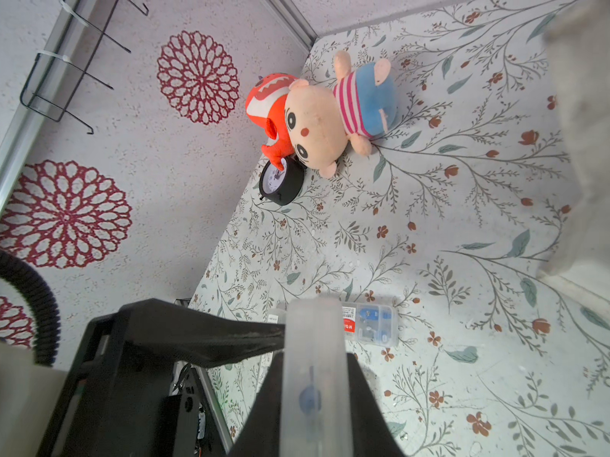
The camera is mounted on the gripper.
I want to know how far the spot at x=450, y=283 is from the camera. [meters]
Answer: 0.264m.
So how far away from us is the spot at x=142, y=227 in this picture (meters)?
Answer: 0.611m.
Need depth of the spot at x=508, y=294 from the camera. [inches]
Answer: 9.0in.
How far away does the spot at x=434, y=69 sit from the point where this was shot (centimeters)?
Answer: 35.0cm.
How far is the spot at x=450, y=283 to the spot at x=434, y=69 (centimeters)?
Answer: 28.0cm.
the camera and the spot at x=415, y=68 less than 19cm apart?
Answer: Nope.
